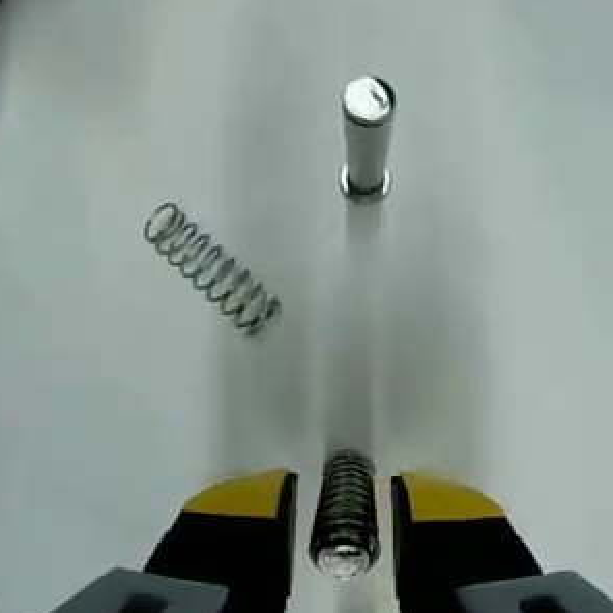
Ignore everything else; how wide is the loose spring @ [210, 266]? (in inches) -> 0.7 in wide.
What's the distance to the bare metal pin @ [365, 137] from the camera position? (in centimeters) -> 9.8 cm, roughly.
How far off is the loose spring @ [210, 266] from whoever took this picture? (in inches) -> 5.8 in from the camera.
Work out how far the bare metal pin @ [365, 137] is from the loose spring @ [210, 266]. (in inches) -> Close to 2.9 in.
